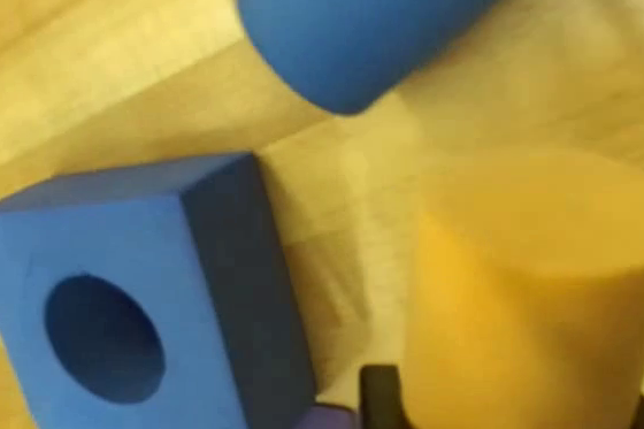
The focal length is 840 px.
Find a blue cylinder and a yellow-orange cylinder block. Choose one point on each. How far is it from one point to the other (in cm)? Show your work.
Blue cylinder: pixel (381, 10), depth ≈ 15.8 cm
Yellow-orange cylinder block: pixel (541, 296), depth ≈ 10.8 cm
Difference in the image plane ≈ 5.8 cm
Depth difference = 15.8 - 10.8 = 5.0 cm
Total distance = √(difference in the image plane² + depth difference²) = √(5.8² + 5.0²) = 7.7 cm
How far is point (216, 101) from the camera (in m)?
0.221
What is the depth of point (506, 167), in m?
0.132
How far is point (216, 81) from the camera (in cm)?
21.8
